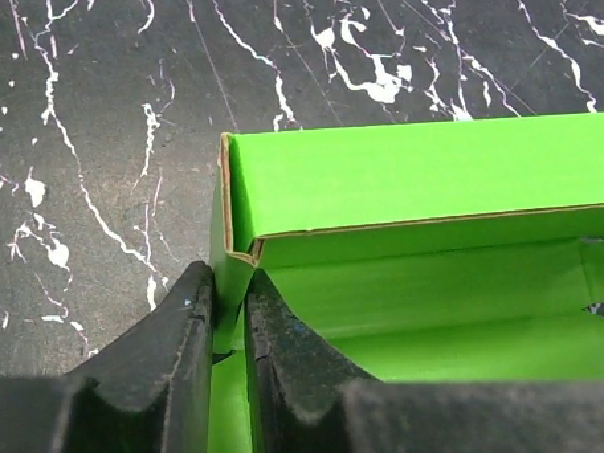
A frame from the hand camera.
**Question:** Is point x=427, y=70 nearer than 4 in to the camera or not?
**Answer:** Nope

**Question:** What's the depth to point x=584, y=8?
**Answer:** Roughly 11.0 in.

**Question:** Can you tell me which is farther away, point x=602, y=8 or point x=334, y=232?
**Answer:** That's point x=602, y=8.

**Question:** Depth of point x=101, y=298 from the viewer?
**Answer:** Looks like 6.4 in.

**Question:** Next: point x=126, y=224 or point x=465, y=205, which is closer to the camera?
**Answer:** It's point x=465, y=205.

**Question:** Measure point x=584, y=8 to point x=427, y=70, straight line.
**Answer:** The distance is about 3.9 in.

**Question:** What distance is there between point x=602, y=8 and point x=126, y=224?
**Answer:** The distance is about 9.6 in.

